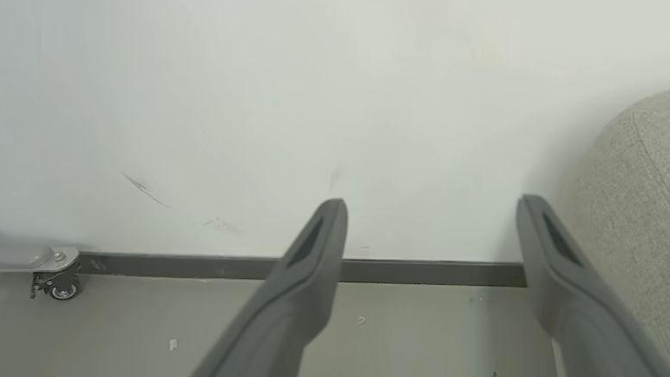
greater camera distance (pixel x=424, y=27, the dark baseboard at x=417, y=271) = The dark baseboard at x=417, y=271
